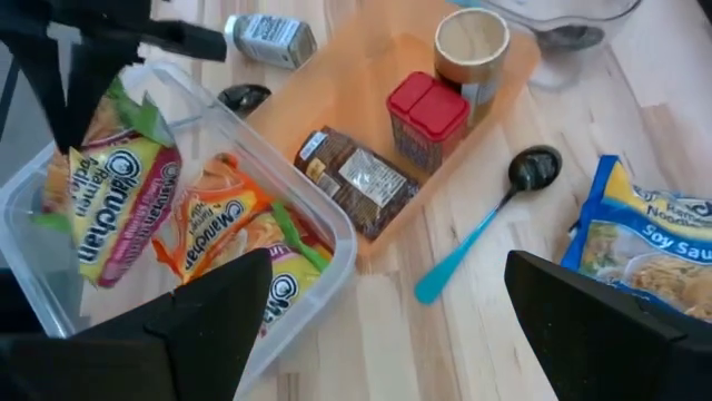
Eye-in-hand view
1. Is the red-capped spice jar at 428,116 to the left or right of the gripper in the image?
right
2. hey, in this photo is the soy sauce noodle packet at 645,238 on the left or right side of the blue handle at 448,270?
right
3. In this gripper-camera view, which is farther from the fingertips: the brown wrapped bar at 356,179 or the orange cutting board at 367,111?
the orange cutting board
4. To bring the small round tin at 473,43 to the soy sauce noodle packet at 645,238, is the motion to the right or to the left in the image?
right
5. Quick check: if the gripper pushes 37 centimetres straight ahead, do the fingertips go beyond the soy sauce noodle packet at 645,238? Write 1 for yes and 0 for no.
1
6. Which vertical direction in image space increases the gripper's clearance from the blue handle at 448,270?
up
